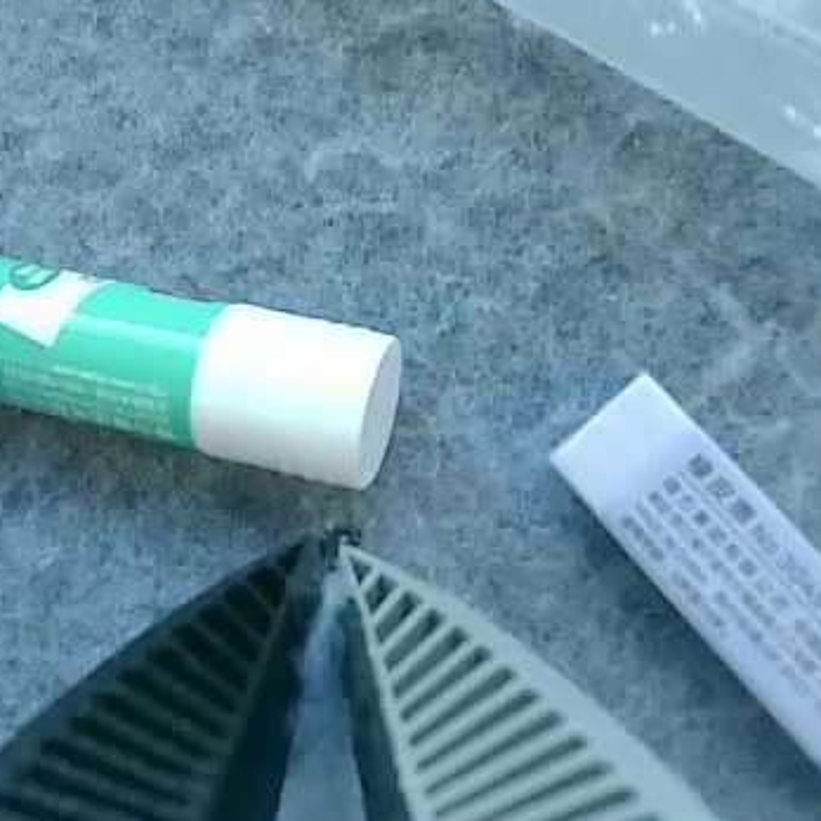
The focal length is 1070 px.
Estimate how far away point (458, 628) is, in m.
0.113
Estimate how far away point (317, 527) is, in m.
0.150
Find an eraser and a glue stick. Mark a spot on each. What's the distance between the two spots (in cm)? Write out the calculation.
Eraser: at (798, 621), depth: about 12.5 cm
Glue stick: at (90, 352), depth: about 14.2 cm
Gap in the image plane: about 9.3 cm
Depth gap = 14.2 - 12.5 = 1.7 cm
Distance = sqrt(gap in the image plane^2 + depth gap^2) = sqrt(9.3^2 + 1.7^2) = 9.5 cm
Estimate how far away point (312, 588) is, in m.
0.129
